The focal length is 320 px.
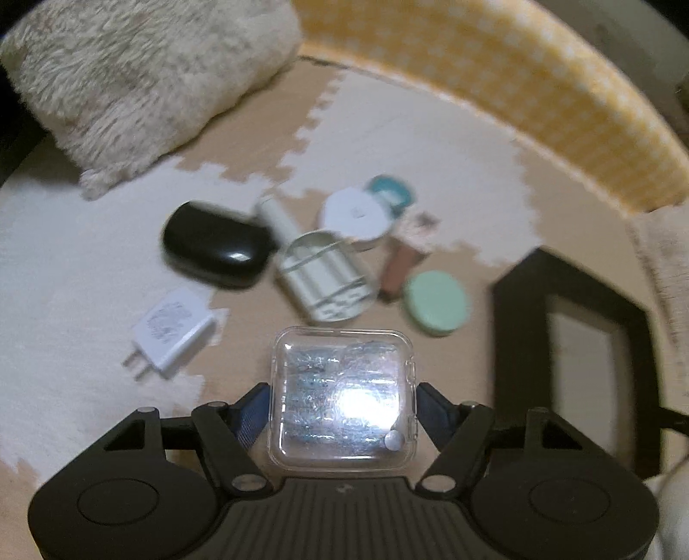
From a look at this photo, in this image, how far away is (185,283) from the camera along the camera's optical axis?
200mm

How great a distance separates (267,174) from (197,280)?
115 millimetres

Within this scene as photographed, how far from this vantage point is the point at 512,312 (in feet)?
0.722

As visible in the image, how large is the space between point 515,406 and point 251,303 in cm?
18.9

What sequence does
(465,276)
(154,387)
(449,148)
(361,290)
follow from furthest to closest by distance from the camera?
(449,148), (465,276), (361,290), (154,387)

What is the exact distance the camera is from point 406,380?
0.140 meters

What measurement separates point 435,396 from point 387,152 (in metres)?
0.269

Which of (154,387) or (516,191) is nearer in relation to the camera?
(154,387)

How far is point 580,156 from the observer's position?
385 millimetres

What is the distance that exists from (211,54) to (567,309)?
15.90 inches

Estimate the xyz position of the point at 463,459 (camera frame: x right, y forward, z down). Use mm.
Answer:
(29, 69, 35)

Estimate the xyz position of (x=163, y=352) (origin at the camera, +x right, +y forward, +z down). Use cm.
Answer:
(-10.0, 15.8, 2.1)

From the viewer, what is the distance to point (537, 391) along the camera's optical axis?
169mm

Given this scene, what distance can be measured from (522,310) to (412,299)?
8.3 cm

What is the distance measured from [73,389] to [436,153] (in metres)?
0.407

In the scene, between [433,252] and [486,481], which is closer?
[486,481]

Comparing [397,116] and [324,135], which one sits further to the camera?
[397,116]

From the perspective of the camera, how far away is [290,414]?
0.435ft

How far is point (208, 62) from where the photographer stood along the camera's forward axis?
191mm

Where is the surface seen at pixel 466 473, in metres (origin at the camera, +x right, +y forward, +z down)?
(0.028, 0.063, 0.036)

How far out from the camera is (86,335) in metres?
0.166

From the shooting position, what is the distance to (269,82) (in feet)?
1.038

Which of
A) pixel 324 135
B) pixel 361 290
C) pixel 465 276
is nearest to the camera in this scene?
pixel 361 290
